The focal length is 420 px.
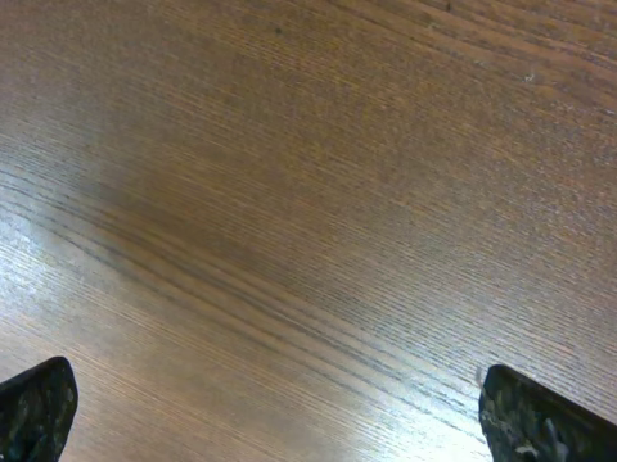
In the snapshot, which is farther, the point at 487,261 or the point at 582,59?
the point at 487,261

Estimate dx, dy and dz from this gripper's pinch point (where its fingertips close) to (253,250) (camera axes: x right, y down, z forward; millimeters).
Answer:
(-22, -24, 122)

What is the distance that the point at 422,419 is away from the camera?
228 millimetres

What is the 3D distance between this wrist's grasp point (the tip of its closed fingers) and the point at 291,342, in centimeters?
13.5

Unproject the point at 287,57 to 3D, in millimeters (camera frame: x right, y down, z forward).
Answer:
(-10, -79, 188)

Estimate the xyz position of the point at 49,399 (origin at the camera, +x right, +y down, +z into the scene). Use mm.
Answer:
(-53, 35, 81)

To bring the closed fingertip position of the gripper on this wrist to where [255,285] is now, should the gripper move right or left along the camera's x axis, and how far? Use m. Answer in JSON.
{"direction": "left", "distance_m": 0.022}

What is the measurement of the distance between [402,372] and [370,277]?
5.5 centimetres

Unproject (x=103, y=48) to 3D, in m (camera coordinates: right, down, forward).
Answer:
(-0.102, -0.091, 0.200)

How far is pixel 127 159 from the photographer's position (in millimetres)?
214

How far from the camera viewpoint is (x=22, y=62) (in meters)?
0.209

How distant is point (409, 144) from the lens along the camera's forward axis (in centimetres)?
19.1

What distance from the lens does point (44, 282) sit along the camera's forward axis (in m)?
0.244

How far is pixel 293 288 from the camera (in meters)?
0.219

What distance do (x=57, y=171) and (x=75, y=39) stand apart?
0.071 m

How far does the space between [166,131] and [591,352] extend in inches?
9.09

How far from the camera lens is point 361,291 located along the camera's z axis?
0.213 m

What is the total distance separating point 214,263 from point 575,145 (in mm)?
176

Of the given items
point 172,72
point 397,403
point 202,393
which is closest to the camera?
point 172,72

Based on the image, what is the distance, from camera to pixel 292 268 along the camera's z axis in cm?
21.6

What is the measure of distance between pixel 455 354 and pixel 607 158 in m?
0.111

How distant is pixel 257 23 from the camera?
0.611 ft

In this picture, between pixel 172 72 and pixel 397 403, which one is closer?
pixel 172 72

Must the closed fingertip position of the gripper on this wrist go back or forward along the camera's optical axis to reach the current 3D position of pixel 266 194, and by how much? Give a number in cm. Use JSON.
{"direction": "forward", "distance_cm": 11.3}

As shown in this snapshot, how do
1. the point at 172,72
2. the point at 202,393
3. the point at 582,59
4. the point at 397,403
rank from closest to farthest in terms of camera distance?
the point at 582,59, the point at 172,72, the point at 397,403, the point at 202,393

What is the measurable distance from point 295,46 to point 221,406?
20.3 centimetres

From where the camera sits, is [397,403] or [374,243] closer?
[374,243]
